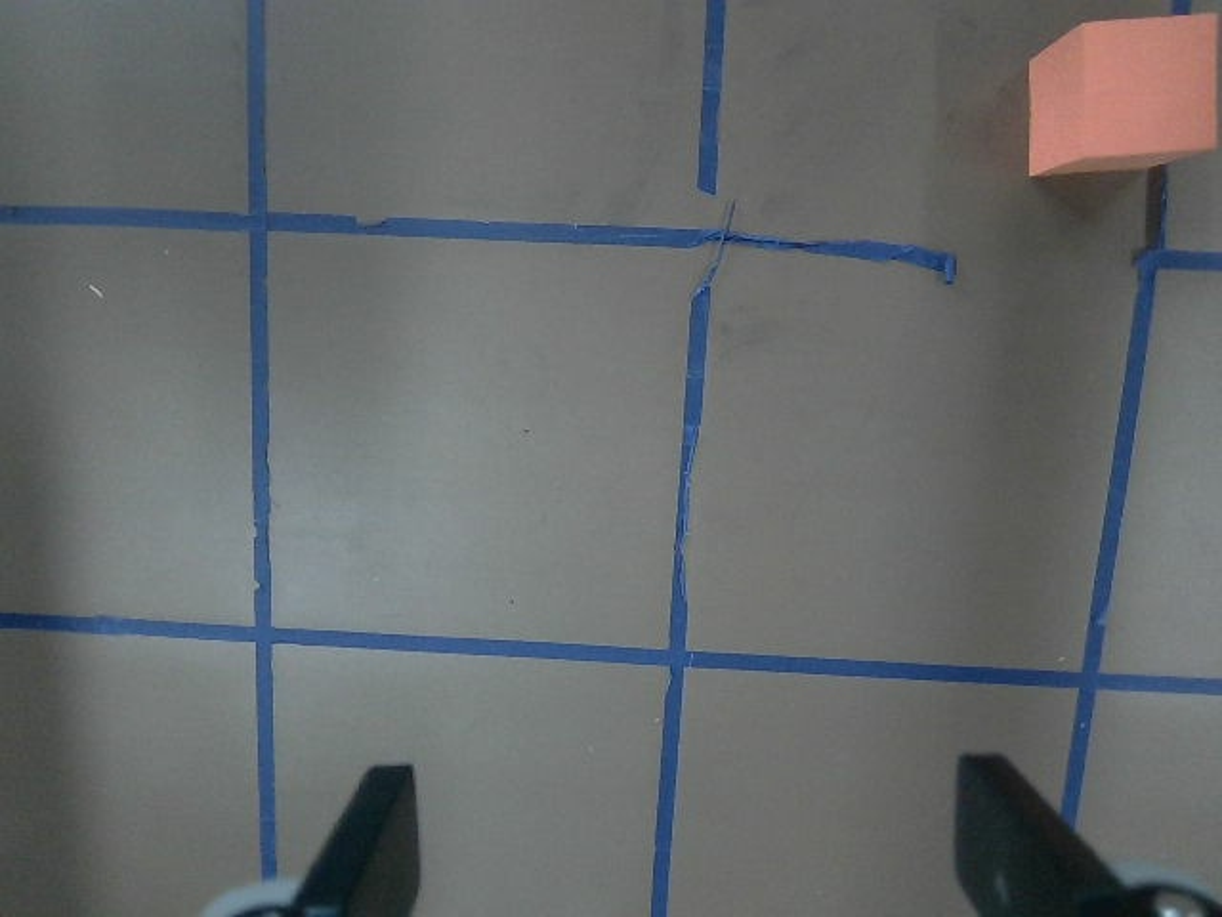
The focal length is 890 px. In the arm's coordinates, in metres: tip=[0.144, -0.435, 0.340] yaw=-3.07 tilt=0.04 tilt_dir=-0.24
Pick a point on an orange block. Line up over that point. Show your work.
Orange block: pixel (1121, 86)
Going straight down, the gripper lands at: (661, 499)
Error right in the picture ≈ 0.215 m
Error up in the picture ≈ 0.197 m
Picture right, in the arm's axes = (cos(yaw), sin(yaw)) = (cos(-3.07), sin(-3.07)) = (-0.997, -0.072)
Picture up, in the arm's axes = (-sin(yaw), cos(yaw)) = (0.072, -0.997)
Move = error right · picture right + error up · picture up = 0.215 · (-0.997, -0.072) + 0.197 · (0.072, -0.997) = (-0.200, -0.212) m
New position = tip + move = (0.144, -0.435) + (-0.200, -0.212) = (-0.056, -0.647) m
Length of the move = √((-0.200)² + (-0.212)²) = 0.291 m
Already lined up (within 0.02 m)? 0.291 ≥ 0.02, so no
